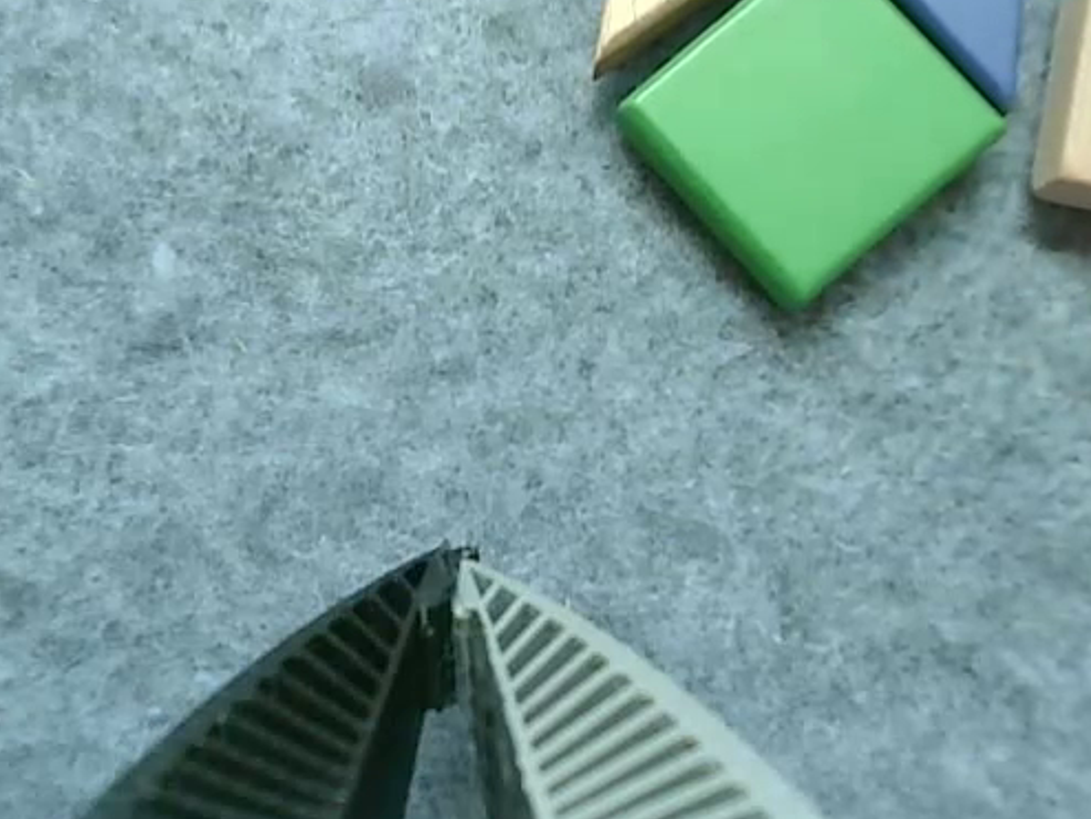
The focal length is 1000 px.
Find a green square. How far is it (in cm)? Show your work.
Pixel: (804, 126)
Endpoints: (703, 217), (913, 27)
Apparent span = √((913 − 703)² + (217 − 27)²) = 283 px
Physical span ≈ 3.5 cm
Depth = focal length × physical span ÷ apparent span = 1000 × 3.5 ÷ 283 = 12.4 cm
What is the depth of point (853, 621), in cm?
13.0
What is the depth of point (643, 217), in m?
0.136
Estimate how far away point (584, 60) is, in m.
0.138
